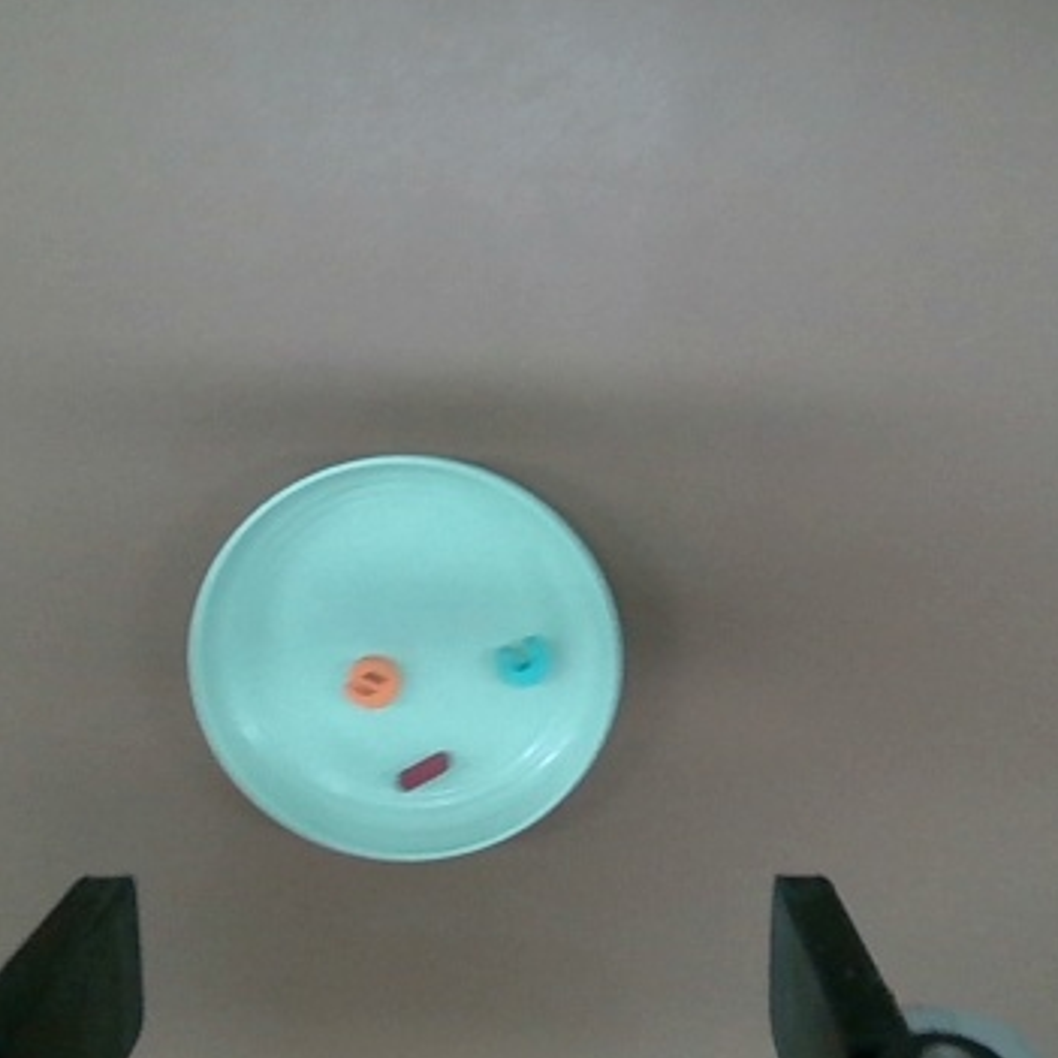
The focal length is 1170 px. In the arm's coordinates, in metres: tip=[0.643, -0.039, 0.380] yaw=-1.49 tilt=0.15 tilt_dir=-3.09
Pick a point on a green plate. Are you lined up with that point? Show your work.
Green plate: pixel (293, 562)
Spot straight below the gripper: (510, 408)
Gap right in the picture ~ -0.104 m
Gap up in the picture ~ -0.070 m
Picture right, in the arm's axes = (cos(yaw), sin(yaw)) = (cos(-1.49), sin(-1.49)) = (0.081, -0.997)
Picture up, in the arm's axes = (-sin(yaw), cos(yaw)) = (0.997, 0.081)
Move = gap right * picture right + gap up * picture up = -0.104 * (0.081, -0.997) + (-0.070) * (0.997, 0.081) = (-0.078, 0.098) m
Target = tip + move = (0.643, -0.039) + (-0.078, 0.098) = (0.565, 0.059) m
Distance to move = sqrt((-0.078)**2 + 0.098**2) = 0.125 m
Lined up (within 0.02 m)? 0.125 >= 0.02, so no
